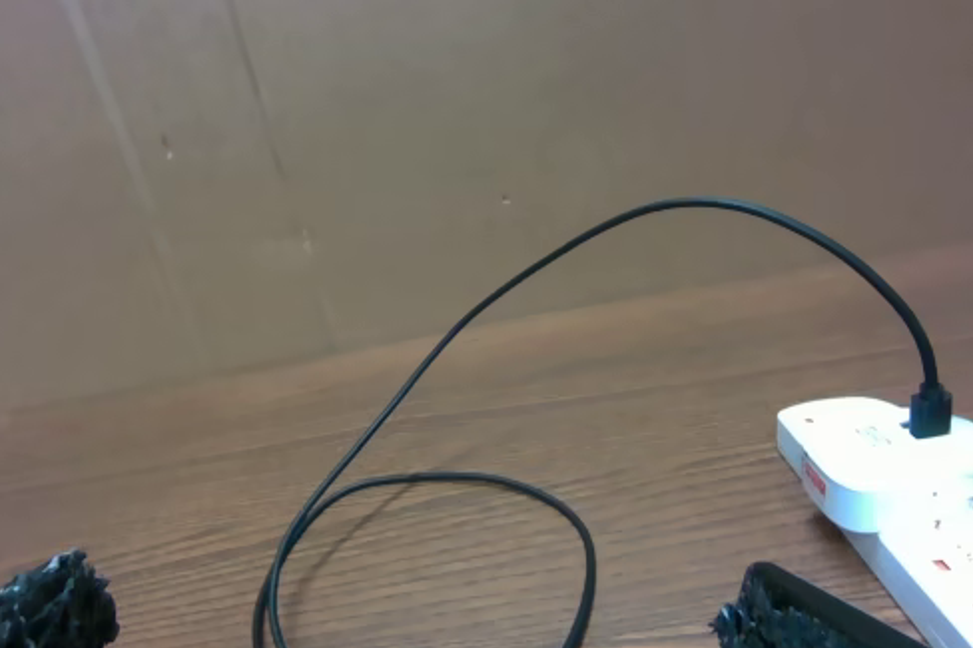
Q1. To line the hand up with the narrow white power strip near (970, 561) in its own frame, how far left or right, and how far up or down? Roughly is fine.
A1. right by 217 mm and down by 110 mm

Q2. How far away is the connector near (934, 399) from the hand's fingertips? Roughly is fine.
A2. 273 mm

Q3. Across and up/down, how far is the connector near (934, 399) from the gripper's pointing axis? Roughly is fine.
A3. right by 211 mm and down by 56 mm

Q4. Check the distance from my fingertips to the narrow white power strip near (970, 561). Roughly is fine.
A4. 275 mm

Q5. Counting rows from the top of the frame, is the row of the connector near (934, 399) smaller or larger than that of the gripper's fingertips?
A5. smaller

